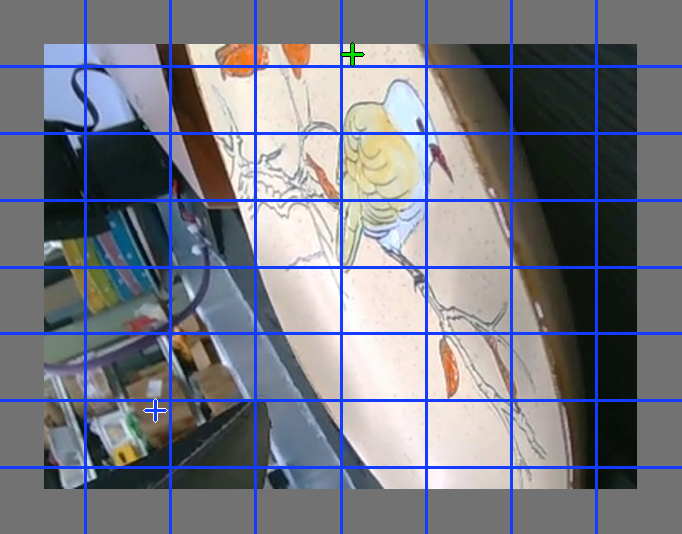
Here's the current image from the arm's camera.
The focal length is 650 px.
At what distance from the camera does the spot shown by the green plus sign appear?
About 15.6 centimeters
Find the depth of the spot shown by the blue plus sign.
About 402.9 centimeters
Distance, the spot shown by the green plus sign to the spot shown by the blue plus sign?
About 414.0 centimeters
